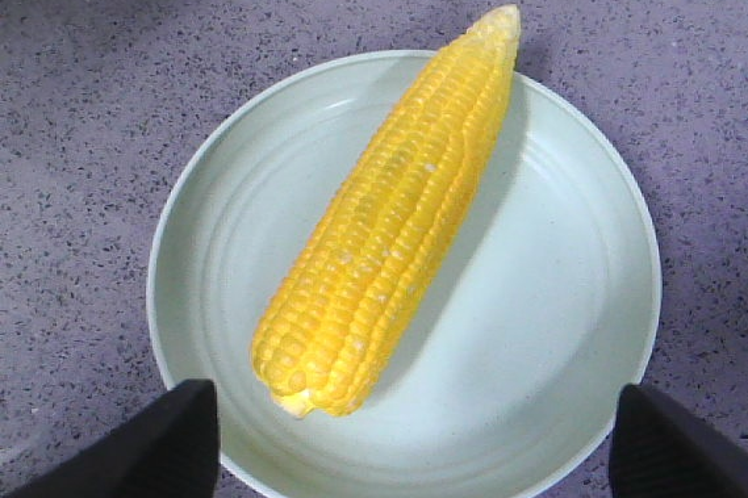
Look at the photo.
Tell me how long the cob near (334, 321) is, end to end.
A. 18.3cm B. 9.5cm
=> A.
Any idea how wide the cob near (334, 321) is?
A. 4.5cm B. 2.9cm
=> A.
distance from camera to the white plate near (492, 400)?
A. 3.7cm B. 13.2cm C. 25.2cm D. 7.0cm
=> C.
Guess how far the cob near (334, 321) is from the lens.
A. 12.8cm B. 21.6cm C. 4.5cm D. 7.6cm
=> B.
